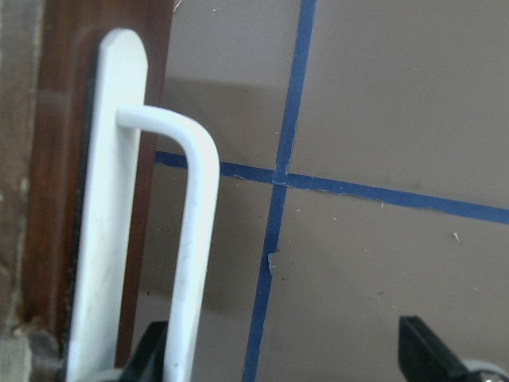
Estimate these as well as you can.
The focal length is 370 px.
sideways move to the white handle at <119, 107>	0.054 m left
